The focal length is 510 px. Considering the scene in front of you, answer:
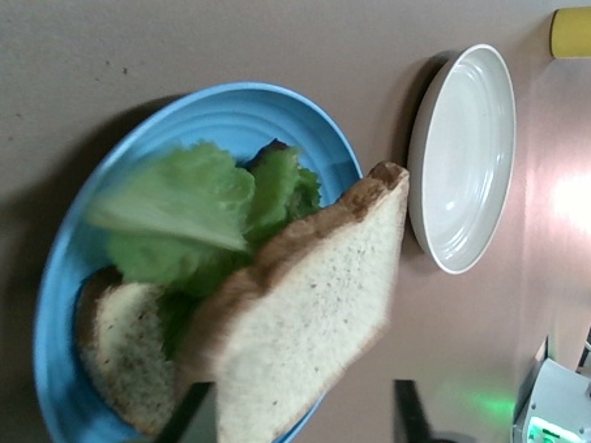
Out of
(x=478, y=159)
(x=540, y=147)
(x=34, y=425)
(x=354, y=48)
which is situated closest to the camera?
(x=34, y=425)

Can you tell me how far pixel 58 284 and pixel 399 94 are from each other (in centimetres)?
27.2

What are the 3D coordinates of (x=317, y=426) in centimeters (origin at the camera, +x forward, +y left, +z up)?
(36.0, -1.6, -14.6)

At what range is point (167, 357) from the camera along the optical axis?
0.759 ft

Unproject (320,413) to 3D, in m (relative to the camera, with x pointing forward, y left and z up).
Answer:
(0.361, -0.018, -0.137)

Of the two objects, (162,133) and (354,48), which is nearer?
(162,133)

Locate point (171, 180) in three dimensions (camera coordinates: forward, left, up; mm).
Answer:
(192, 46, 15)

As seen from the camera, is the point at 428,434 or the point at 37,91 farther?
the point at 37,91

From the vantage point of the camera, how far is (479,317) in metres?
0.599

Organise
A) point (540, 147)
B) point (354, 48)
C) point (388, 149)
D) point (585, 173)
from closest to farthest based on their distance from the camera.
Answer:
point (354, 48)
point (388, 149)
point (540, 147)
point (585, 173)

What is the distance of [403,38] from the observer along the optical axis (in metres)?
0.364

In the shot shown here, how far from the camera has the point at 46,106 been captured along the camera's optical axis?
0.189 m

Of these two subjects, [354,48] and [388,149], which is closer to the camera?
[354,48]

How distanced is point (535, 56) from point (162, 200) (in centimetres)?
57.3

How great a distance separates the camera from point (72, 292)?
8.01 inches

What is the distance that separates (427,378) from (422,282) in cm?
11.3

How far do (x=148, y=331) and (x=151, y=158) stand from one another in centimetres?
7.7

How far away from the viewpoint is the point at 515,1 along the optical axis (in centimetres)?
52.4

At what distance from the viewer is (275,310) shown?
0.200 meters

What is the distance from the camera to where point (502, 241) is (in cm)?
62.0

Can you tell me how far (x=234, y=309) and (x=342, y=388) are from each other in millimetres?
217

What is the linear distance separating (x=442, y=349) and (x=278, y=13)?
39.2cm

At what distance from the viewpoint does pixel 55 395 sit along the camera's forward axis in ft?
0.643
